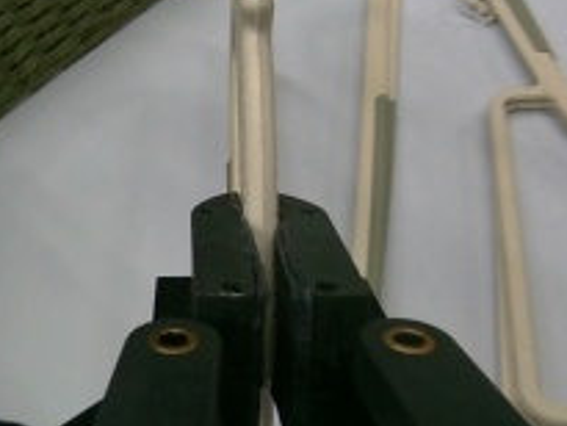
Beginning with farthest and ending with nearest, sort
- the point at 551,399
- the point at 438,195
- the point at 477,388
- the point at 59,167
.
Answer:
the point at 59,167 → the point at 438,195 → the point at 551,399 → the point at 477,388

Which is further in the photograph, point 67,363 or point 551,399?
point 67,363

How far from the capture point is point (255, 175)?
10.7 cm

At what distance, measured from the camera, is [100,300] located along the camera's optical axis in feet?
0.89

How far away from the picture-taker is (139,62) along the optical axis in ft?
1.24

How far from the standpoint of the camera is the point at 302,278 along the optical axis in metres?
0.08

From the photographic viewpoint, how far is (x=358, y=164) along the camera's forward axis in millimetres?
293

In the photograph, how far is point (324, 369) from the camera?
0.08 metres

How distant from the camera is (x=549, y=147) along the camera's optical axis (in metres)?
0.28

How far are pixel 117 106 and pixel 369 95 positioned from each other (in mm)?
149

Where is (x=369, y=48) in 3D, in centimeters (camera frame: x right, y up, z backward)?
(4.5, 8.9, -33.2)

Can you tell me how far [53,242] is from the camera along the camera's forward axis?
29.7cm

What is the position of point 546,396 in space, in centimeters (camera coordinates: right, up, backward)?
(8.6, -6.1, -21.4)

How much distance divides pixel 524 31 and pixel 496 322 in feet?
0.53

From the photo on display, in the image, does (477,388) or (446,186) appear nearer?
(477,388)

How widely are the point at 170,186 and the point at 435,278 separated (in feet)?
0.45

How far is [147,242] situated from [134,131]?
0.08m
